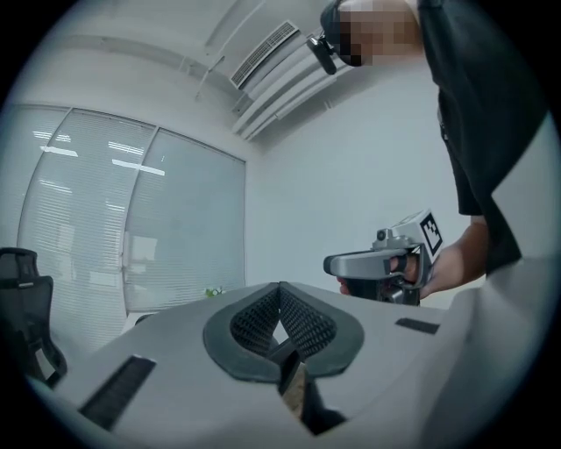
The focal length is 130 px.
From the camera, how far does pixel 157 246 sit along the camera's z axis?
0.802 m

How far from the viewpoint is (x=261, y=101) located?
3.713ft

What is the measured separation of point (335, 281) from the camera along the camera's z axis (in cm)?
90.7
